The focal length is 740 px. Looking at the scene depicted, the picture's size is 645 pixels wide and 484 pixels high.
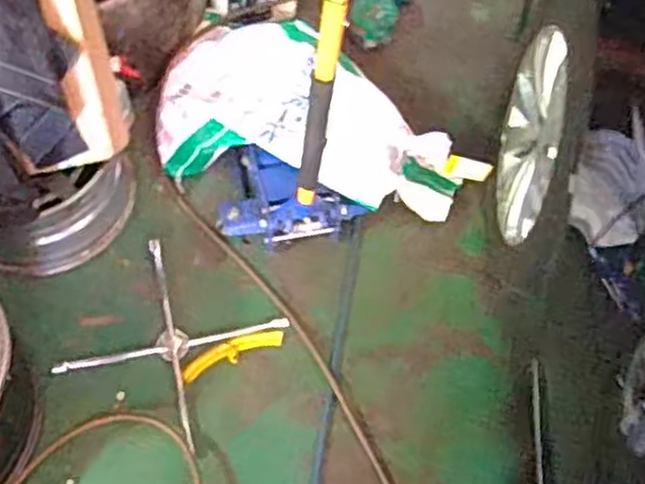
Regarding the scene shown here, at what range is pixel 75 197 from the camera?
158.0 cm

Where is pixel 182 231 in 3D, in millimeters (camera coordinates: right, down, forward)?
(-316, -23, 1690)

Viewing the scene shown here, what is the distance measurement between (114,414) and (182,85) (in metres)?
0.75

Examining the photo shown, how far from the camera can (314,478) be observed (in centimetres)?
148.7

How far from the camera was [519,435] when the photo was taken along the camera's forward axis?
152.1 centimetres

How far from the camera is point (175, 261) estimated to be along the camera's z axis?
65.61 inches

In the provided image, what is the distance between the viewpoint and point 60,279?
5.357ft

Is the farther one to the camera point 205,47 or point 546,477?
point 205,47

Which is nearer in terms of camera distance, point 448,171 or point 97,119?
point 97,119

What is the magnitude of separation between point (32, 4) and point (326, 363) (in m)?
0.90

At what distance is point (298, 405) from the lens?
153.9 centimetres

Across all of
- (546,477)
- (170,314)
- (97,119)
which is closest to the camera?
(546,477)

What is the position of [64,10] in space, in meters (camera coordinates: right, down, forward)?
(-0.462, -0.415, 1.339)

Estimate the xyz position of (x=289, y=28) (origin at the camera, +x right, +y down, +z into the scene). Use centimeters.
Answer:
(-8.5, -54.2, 188.5)

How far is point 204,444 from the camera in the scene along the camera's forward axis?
4.829ft

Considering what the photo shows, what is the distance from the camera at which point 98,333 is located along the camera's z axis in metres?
1.58

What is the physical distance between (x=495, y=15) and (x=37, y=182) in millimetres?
1261

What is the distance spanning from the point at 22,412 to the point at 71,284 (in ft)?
0.93

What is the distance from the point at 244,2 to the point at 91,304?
2.797 ft

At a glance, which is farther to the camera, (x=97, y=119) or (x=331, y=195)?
(x=331, y=195)

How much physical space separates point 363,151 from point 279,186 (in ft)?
0.66

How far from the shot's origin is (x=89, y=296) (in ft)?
5.31

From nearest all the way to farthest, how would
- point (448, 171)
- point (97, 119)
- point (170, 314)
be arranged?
point (97, 119), point (170, 314), point (448, 171)
